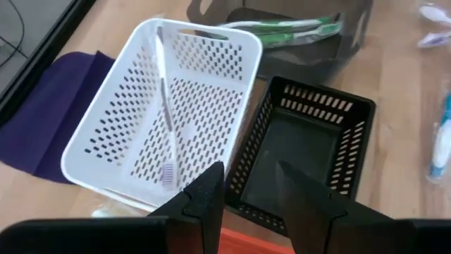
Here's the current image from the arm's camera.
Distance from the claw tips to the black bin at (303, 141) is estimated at 18.3 cm.
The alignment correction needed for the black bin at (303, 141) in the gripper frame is 8.0 cm right and 5.2 cm down.
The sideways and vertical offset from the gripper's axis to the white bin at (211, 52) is 3.1 cm left and 4.8 cm up.
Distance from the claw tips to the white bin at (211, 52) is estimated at 20.4 cm.
